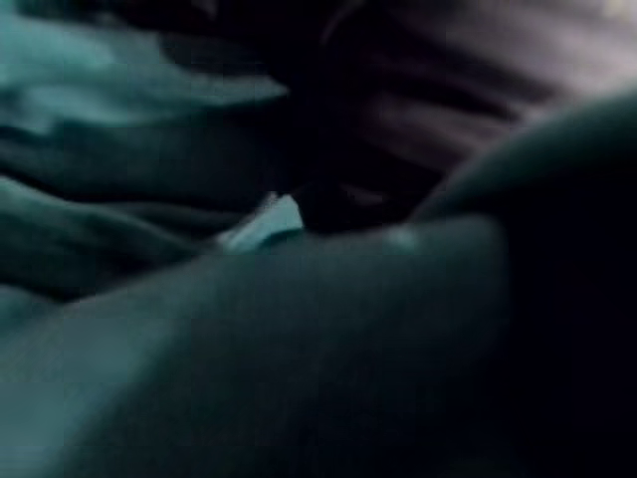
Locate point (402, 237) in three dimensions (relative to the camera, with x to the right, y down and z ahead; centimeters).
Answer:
(2.0, -0.3, 7.6)

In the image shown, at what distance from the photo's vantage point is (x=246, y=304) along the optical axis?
71mm

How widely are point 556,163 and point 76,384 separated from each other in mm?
116

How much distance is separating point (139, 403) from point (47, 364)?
27mm

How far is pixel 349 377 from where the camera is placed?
2.62 inches

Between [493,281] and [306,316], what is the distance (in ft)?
0.155

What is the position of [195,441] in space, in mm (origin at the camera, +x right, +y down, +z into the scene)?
(-26, 39, 60)

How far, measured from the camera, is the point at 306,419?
6.4cm

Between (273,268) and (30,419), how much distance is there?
0.056 meters

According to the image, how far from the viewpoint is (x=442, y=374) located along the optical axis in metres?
0.070

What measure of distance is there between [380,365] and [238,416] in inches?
1.27

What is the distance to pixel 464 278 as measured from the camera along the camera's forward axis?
0.242ft

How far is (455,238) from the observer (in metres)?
0.076

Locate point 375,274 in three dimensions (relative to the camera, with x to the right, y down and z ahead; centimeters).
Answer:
(1.2, 0.6, 7.3)

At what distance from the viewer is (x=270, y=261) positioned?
76 millimetres

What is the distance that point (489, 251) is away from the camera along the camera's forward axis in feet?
0.247

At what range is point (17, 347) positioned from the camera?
0.239ft

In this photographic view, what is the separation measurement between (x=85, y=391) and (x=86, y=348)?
0.011 meters
